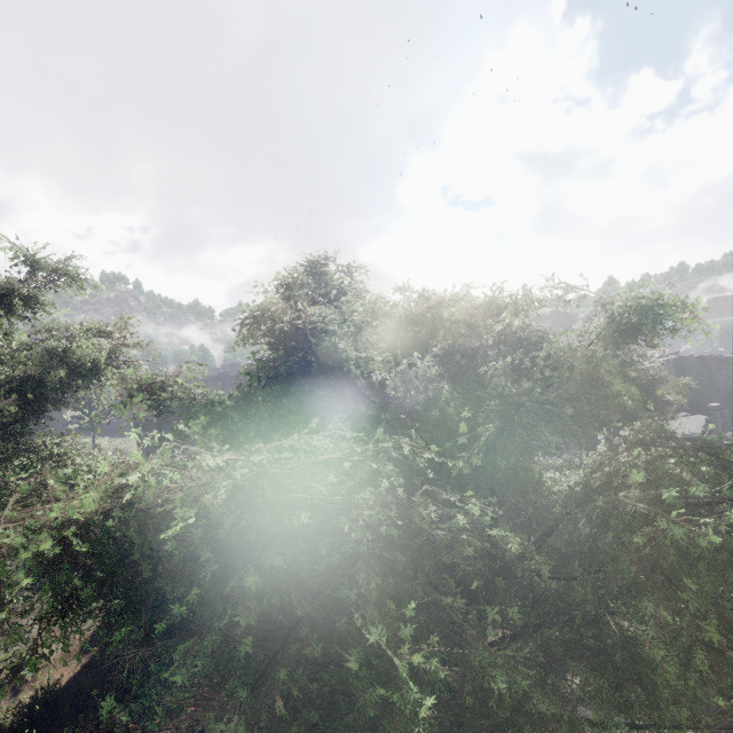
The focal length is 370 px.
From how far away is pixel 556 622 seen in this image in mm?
3627

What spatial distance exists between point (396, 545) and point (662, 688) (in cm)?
312

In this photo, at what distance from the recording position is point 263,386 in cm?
368

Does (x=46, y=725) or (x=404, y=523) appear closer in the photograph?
(x=404, y=523)

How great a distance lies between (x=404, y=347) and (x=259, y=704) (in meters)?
5.82

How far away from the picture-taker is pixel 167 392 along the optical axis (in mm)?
3961

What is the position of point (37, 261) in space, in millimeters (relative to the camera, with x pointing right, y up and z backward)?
(-5882, 1872, -6547)

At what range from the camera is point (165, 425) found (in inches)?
644

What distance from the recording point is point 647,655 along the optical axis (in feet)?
11.0

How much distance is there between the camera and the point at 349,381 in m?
4.94

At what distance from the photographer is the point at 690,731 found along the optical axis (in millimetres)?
6457

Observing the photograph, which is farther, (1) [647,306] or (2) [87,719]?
(2) [87,719]

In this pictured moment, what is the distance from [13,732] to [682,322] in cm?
1175

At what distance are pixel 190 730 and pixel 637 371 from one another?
1743 centimetres

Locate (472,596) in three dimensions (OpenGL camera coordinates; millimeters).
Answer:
(1081, -2343, -3740)

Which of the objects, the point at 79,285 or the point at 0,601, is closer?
the point at 0,601

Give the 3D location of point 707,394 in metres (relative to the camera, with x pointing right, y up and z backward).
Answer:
(27.09, -2.23, -29.14)

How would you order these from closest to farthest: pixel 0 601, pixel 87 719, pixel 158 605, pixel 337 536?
pixel 337 536
pixel 158 605
pixel 0 601
pixel 87 719

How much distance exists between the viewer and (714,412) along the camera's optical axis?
24094mm

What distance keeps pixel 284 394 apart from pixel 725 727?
4.82 metres

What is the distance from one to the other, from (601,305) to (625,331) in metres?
0.54

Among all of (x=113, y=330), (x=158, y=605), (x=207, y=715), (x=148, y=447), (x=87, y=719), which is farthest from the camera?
(x=148, y=447)

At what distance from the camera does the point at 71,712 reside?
7020 millimetres
